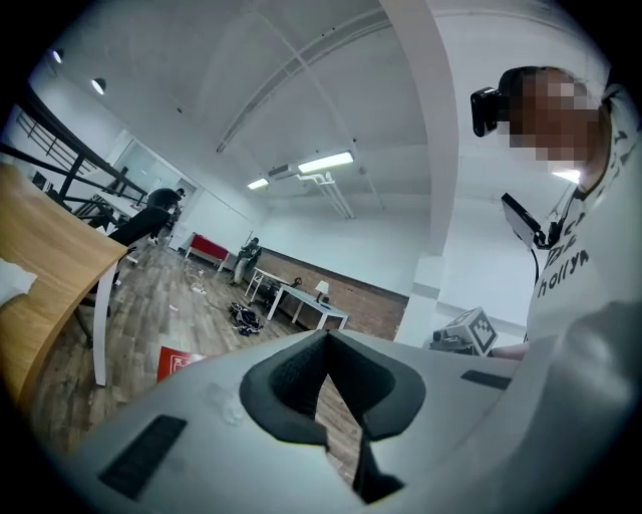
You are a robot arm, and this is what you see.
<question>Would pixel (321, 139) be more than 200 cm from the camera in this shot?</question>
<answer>Yes</answer>
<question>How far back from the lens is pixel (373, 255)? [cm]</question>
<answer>286.6</answer>
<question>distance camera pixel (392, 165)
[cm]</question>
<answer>228.3</answer>
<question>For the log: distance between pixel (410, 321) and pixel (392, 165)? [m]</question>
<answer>2.579</answer>
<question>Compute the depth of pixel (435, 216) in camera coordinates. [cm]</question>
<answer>139.1</answer>
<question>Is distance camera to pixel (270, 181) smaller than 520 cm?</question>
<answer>Yes</answer>
